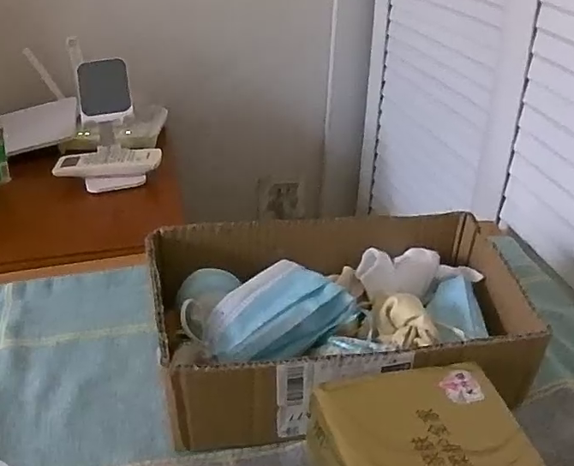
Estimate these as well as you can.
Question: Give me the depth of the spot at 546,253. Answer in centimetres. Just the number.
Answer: 56.3

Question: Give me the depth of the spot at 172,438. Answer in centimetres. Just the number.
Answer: 35.4

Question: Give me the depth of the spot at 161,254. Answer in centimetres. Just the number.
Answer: 42.0

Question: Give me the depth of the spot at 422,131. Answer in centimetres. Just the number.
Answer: 87.7

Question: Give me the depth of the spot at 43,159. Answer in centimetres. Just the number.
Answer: 84.3

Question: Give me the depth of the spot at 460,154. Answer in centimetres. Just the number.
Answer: 77.4

